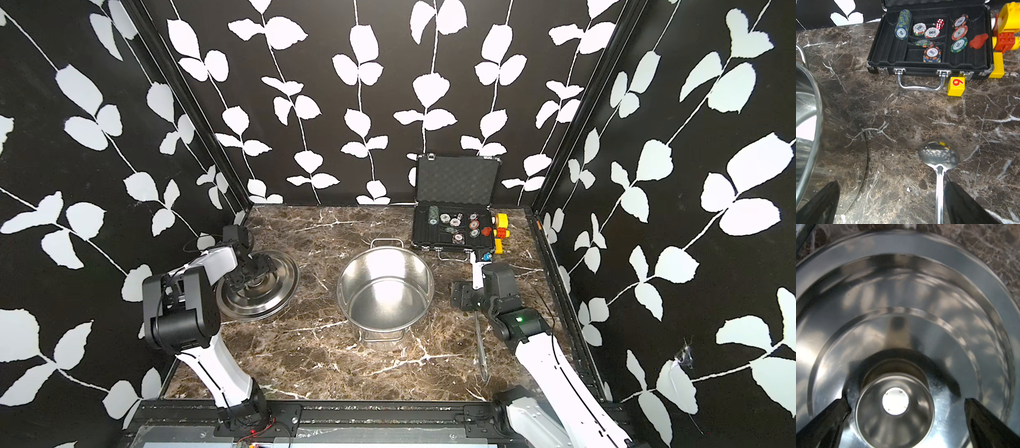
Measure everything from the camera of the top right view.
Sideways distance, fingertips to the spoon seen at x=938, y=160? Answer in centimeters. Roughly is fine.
Something like 8cm to the right.
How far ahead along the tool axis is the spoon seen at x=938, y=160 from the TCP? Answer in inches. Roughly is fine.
4in.
